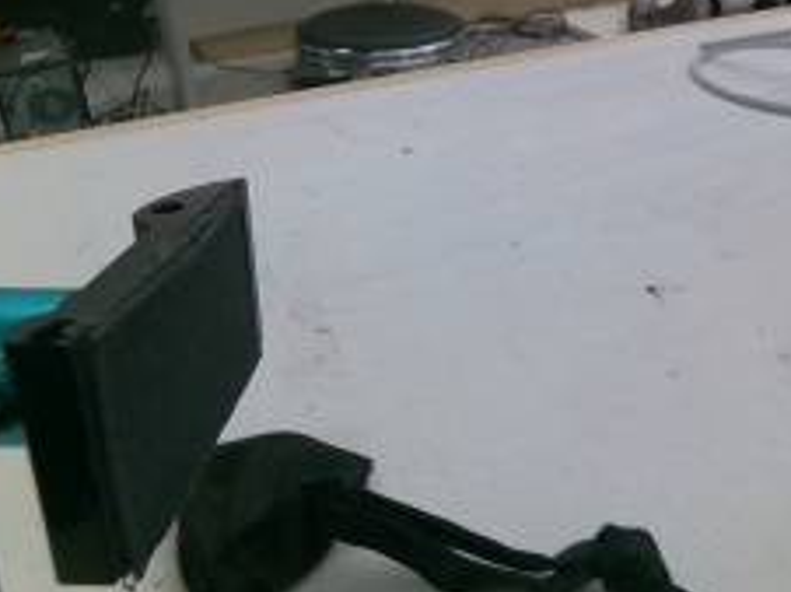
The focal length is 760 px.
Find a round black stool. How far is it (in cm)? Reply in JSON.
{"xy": [372, 36], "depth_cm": 131.8}
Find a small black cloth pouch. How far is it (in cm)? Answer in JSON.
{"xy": [278, 499], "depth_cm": 17.5}
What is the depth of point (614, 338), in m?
0.247
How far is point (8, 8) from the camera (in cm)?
233.3
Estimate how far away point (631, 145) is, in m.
0.384
